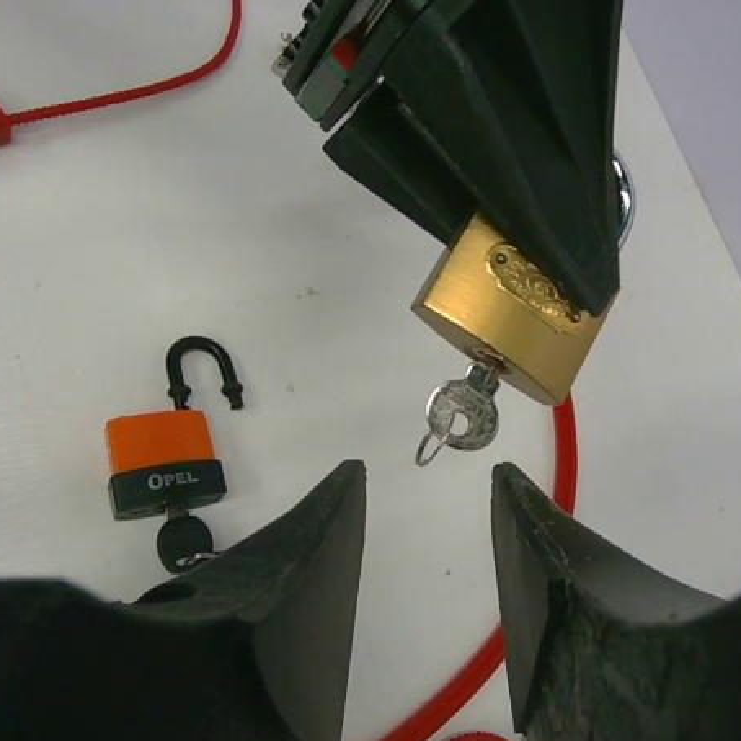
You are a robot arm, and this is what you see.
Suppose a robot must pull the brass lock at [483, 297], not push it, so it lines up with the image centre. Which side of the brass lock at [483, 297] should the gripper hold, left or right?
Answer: Left.
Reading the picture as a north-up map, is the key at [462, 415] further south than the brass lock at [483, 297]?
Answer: Yes.
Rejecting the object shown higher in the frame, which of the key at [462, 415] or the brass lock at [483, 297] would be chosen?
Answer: The key.
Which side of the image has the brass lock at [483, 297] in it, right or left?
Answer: Right.
